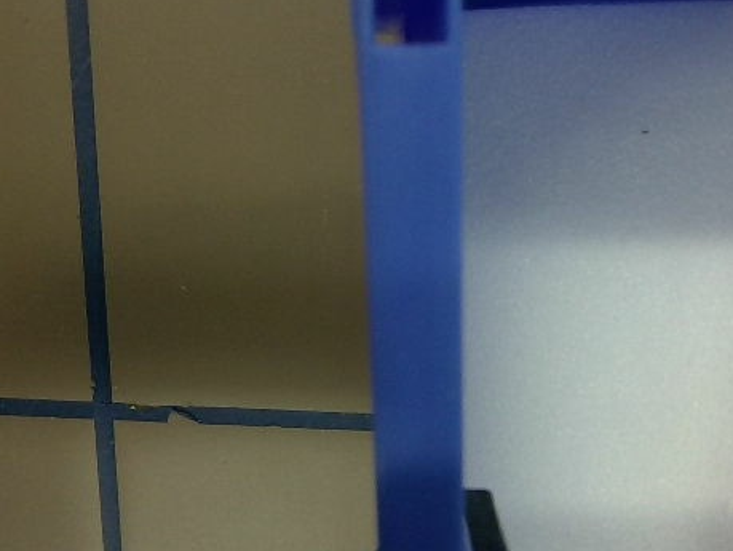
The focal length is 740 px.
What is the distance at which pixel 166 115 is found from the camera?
35.7 cm

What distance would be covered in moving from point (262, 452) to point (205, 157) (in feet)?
0.520

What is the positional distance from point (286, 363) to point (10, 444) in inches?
6.22

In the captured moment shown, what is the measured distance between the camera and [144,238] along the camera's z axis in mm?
372

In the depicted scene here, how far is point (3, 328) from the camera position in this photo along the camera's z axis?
0.387 m

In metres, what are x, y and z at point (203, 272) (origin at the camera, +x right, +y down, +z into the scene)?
(-0.082, -0.002, 0.375)

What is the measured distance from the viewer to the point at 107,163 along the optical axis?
36.4 centimetres

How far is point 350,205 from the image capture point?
0.363 metres

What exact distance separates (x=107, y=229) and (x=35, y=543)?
0.187 m

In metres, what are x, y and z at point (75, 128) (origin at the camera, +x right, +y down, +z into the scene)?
(-0.140, -0.071, 0.360)

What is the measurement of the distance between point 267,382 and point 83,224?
12.2cm

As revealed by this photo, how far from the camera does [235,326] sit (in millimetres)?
381

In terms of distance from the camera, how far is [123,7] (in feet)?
1.132

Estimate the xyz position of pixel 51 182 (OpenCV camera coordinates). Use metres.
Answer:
(-0.154, -0.045, 0.367)

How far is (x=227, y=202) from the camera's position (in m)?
0.366

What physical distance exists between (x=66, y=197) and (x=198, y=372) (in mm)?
110

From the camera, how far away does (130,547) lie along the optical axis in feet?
1.365

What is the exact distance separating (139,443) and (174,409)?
0.028m
